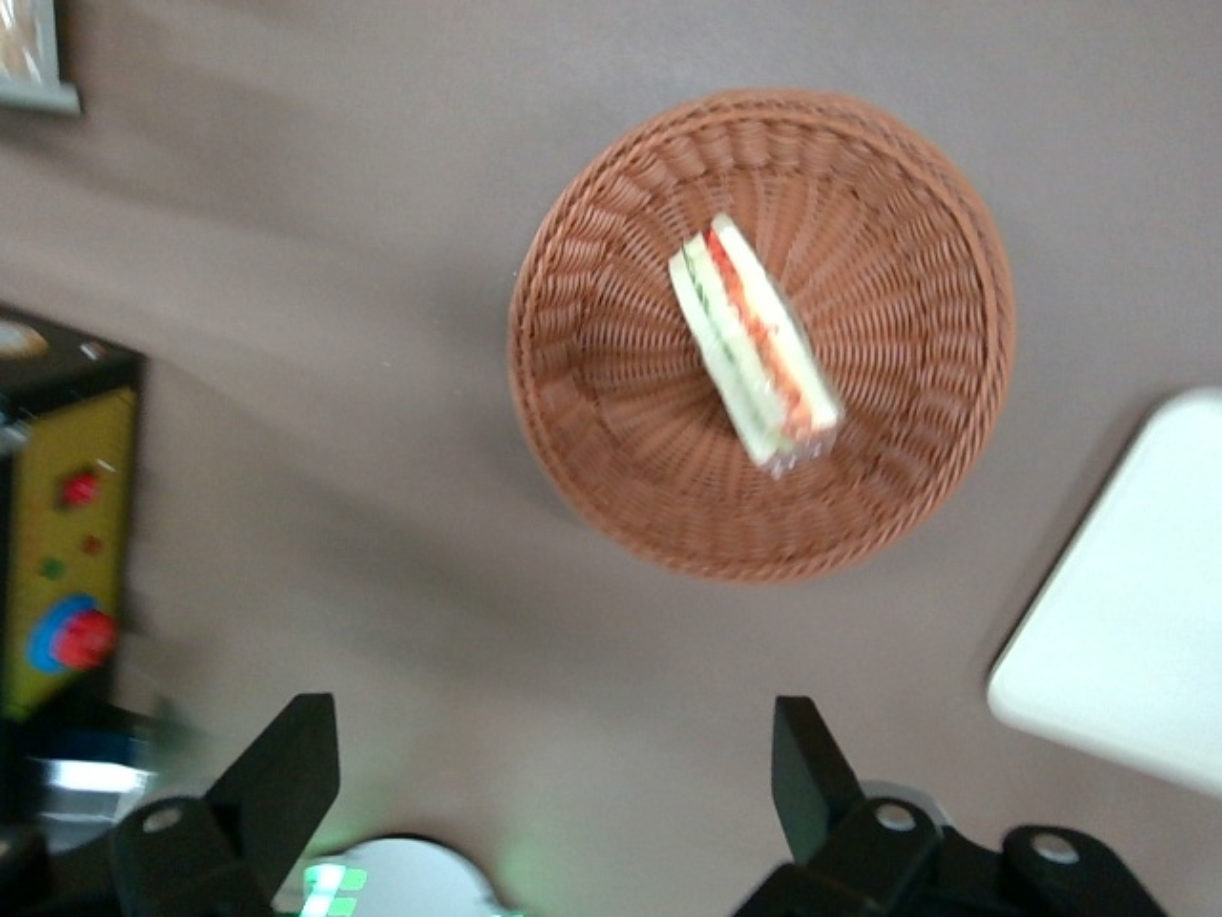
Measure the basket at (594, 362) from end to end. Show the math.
Actual size ≈ 29.0 cm
Endpoints: (568, 498), (957, 174)
Size in pixels = √((957 - 568)² + (498 - 174)²) = 506 px
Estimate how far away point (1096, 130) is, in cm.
42.9
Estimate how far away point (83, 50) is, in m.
0.464
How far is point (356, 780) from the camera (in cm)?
65.0
